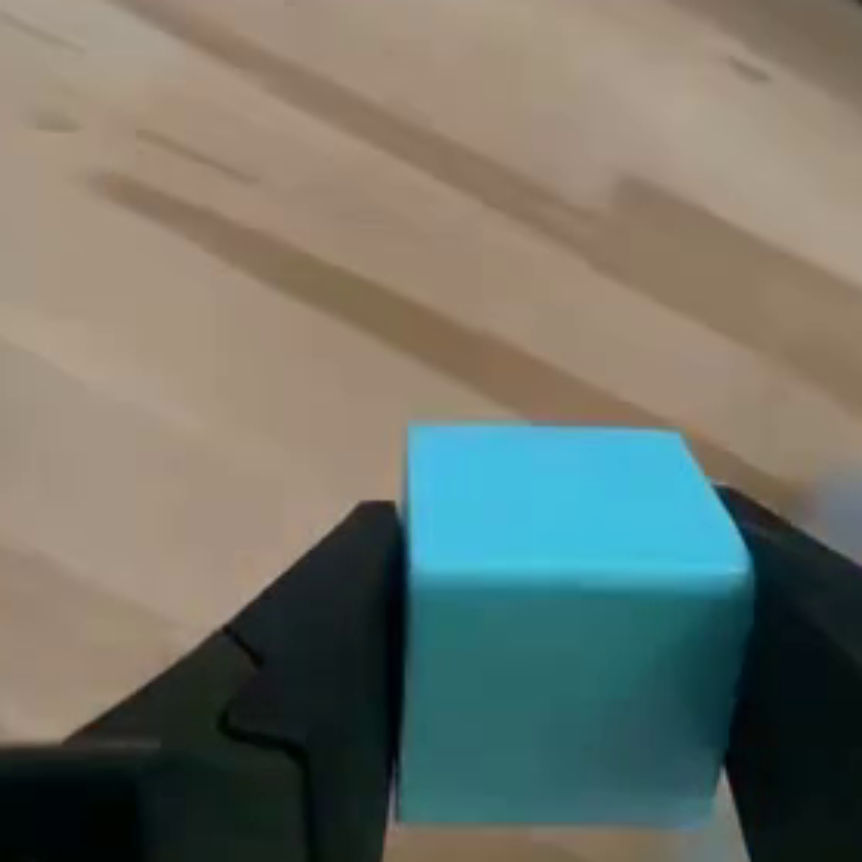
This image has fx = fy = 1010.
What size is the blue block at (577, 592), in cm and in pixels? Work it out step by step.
Real span ~ 3.8 cm
Endpoints: (573, 823), (581, 430)
Span in pixels = sqrt((581 - 573)**2 + (823 - 430)**2) = 393 px
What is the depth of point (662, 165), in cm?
26.9
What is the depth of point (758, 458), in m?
0.276
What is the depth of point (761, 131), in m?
0.271
